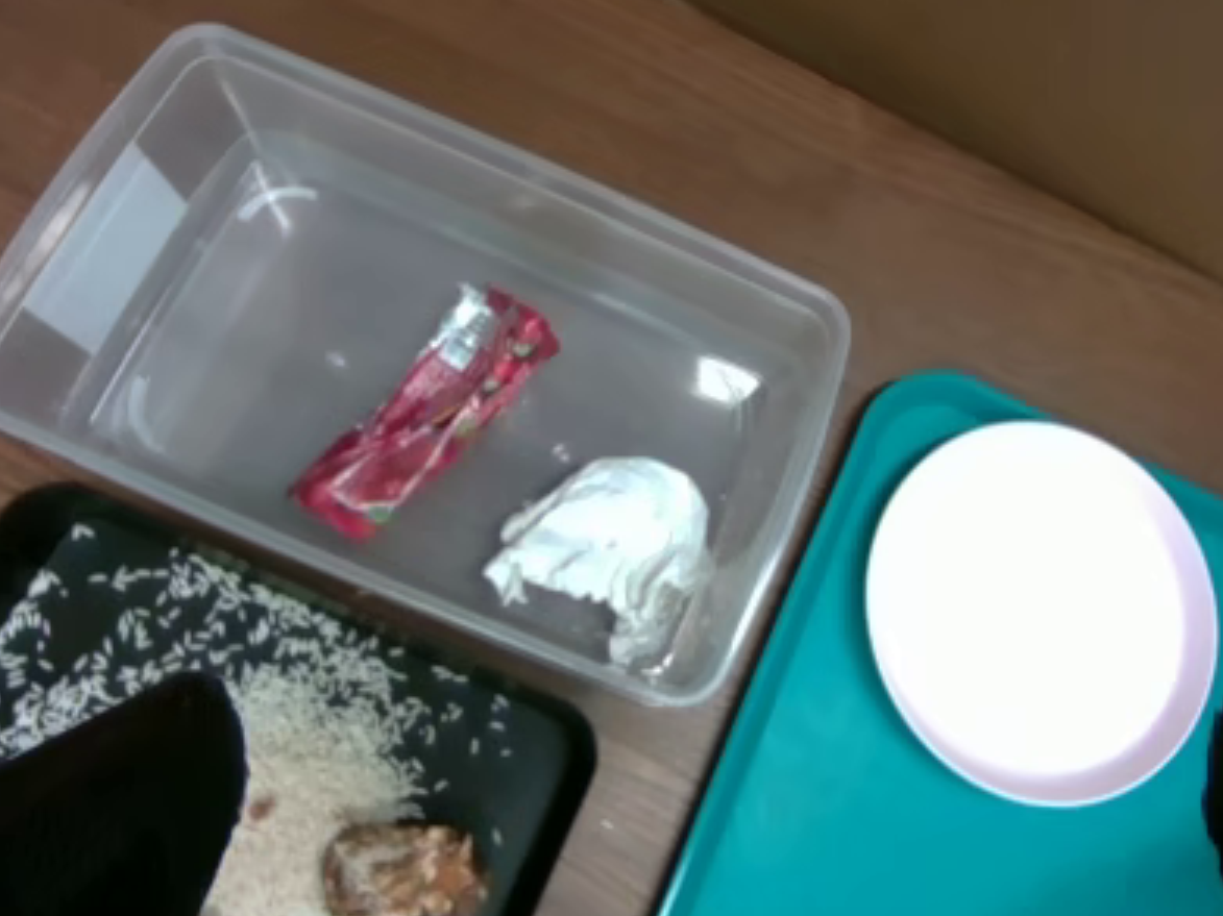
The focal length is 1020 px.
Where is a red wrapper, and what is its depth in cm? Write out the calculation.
Location: (470, 370)
Edges: (333, 524), (523, 303)
Apparent size = √((523 − 333)² + (524 − 303)²) = 291 px
Actual size ≈ 13.2 cm
Distance from the camera = focal length × actual size ÷ apparent size = 1020 × 13.2 ÷ 291 = 46.3 cm
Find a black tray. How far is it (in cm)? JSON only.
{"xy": [508, 754], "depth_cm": 46.1}
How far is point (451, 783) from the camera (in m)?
0.45
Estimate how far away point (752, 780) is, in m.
0.48
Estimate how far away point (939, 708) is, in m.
0.50
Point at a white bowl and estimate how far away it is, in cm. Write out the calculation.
Location: (1043, 614)
Edges: (1041, 423), (1041, 805)
Apparent size = 805 − 423 = 382 px
Actual size ≈ 18.9 cm
Distance from the camera = focal length × actual size ÷ apparent size = 1020 × 18.9 ÷ 382 = 50.5 cm
